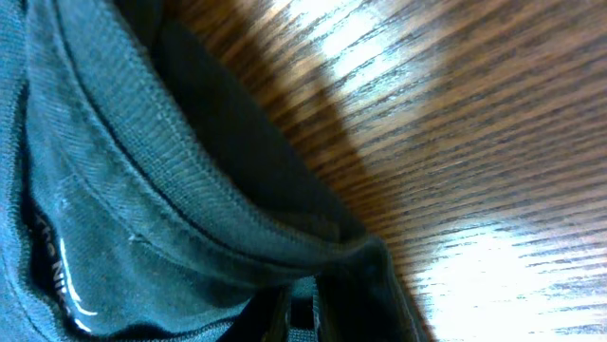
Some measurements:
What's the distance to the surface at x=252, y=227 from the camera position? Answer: Roughly 2.8 in
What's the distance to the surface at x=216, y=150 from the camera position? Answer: Roughly 3.0 in
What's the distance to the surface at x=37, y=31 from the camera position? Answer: Roughly 2.7 in
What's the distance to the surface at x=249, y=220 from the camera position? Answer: Roughly 2.8 in
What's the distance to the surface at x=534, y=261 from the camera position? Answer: Roughly 2.9 in
